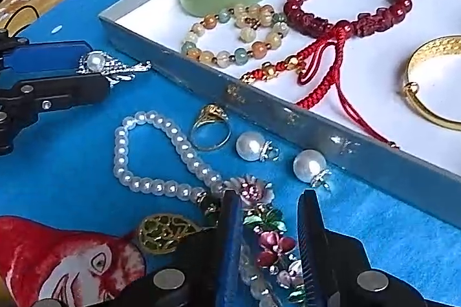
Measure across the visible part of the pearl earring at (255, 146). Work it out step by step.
Actual size ≈ 1.8 cm
Edges: (235, 146), (275, 146)
Size in pixels = 275 - 235 = 40 px
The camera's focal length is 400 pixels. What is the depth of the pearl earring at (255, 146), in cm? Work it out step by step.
Distance = focal length * actual size / size in pixels = 400 * 1.8 / 40 = 18.0 cm
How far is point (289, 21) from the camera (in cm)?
25.3
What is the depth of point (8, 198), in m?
0.20
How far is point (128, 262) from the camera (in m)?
0.16
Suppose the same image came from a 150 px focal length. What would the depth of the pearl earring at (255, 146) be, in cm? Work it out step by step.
Distance = focal length * actual size / size in pixels = 150 * 1.8 / 40 = 6.8 cm
